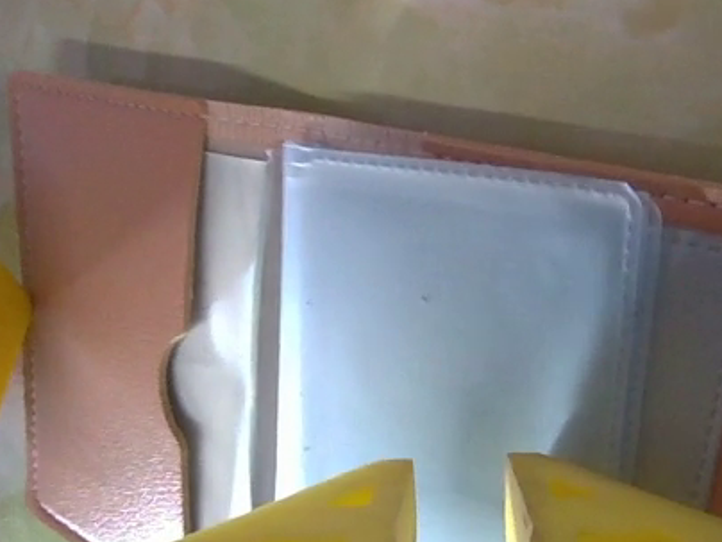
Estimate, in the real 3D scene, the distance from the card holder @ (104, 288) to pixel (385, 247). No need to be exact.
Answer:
Approx. 8 centimeters.
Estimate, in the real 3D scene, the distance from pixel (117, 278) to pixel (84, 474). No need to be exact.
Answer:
Approx. 5 centimeters.
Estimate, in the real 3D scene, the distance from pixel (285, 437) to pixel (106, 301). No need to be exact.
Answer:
Approx. 5 centimeters.
